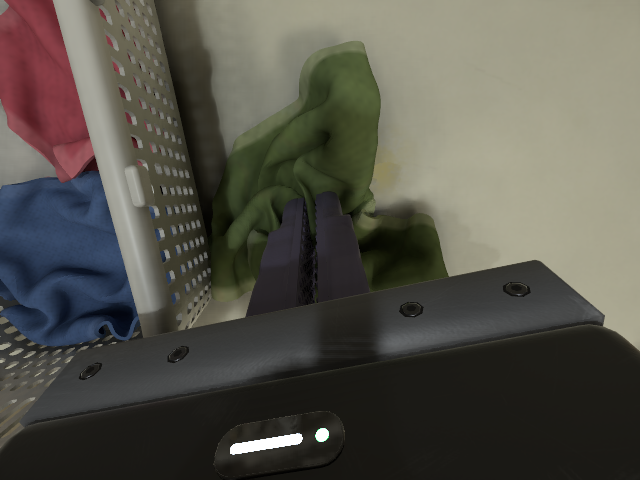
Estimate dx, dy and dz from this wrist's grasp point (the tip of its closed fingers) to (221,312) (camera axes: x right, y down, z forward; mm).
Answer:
(-58, 58, 21)

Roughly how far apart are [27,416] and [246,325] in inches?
1.78

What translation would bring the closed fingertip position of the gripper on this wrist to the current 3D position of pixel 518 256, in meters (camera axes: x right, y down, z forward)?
(0.114, 0.023, 0.004)

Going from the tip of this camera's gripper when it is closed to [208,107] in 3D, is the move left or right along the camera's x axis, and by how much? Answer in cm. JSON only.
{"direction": "left", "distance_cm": 5.9}

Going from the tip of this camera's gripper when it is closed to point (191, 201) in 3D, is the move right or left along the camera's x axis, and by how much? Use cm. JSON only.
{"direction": "left", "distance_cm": 6.4}

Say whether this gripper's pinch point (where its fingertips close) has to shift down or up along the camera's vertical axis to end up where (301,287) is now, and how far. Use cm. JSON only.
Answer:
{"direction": "down", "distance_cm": 2.9}

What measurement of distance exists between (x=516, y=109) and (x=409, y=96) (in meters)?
0.056

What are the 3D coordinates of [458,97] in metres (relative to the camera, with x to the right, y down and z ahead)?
(0.073, -0.075, 0.176)

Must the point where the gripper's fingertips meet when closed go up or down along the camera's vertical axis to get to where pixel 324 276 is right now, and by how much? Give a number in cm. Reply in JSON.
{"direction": "down", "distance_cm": 2.5}

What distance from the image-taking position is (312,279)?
14.1cm

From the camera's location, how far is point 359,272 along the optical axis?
10.3cm

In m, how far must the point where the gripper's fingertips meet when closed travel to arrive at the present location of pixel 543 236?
0.127

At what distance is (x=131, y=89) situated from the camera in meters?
0.124

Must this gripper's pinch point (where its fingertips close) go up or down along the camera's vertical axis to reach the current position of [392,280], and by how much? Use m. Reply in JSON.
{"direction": "down", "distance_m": 0.033}

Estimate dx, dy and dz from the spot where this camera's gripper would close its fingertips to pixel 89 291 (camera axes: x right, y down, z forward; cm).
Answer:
(-12.6, 4.2, 0.2)

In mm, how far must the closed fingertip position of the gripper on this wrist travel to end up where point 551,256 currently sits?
134

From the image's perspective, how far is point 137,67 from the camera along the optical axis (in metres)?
0.134

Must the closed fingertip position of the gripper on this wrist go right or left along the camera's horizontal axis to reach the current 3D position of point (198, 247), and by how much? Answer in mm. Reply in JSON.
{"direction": "left", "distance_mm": 60}

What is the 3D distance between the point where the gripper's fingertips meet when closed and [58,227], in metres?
0.150

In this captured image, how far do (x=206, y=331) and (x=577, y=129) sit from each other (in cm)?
20.4
